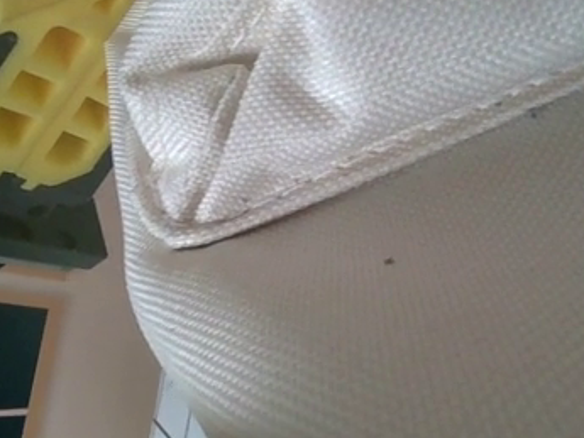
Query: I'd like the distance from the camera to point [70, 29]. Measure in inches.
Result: Close to 6.0 in.
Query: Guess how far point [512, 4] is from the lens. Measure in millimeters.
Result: Roughly 81 mm.
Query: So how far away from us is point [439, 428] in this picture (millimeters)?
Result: Approximately 60 mm.
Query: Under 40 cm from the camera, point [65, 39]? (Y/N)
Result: Y.
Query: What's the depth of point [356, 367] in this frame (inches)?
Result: It's about 2.7 in away.
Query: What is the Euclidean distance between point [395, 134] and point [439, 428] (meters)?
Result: It's about 0.043 m.
